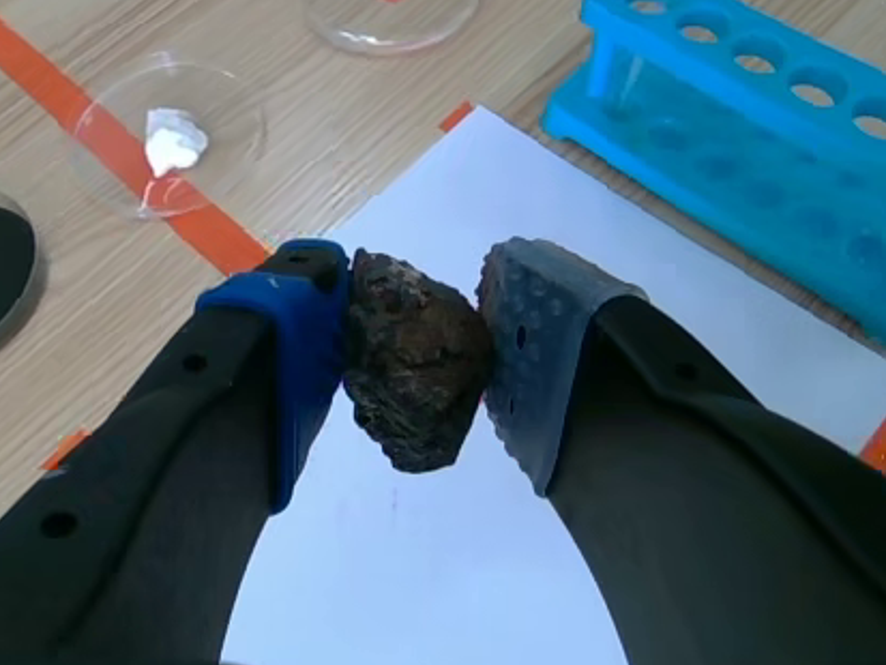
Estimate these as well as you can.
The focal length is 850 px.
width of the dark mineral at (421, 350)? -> about 2.4 cm
